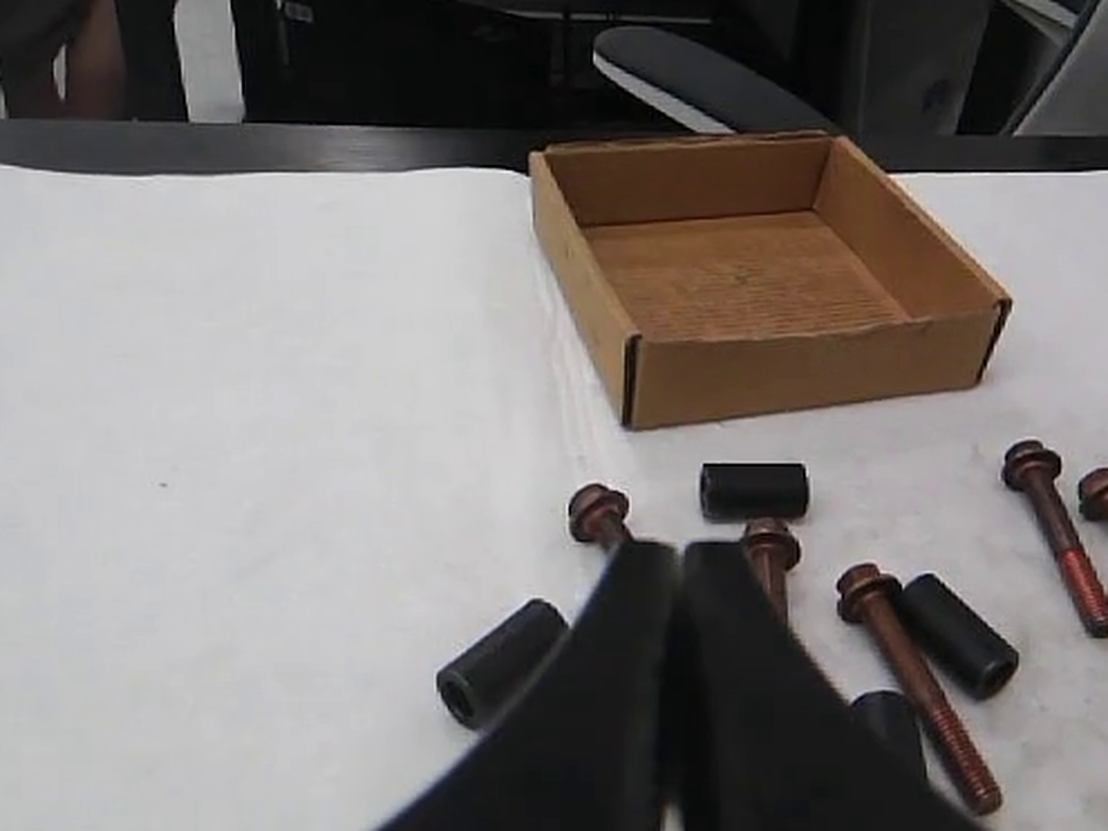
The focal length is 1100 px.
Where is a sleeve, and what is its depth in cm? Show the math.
Location: (502, 661)
Endpoints: (448, 707), (563, 618)
Size in pixels = sqrt((563 - 448)**2 + (707 - 618)**2) = 145 px
Physical size ~ 3.6 cm
Depth = focal length * physical size / size in pixels = 1100 * 3.6 / 145 = 27.3 cm
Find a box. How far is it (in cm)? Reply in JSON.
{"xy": [813, 359], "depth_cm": 38.7}
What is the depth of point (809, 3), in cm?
202.8
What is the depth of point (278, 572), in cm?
31.2
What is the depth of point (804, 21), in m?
2.048
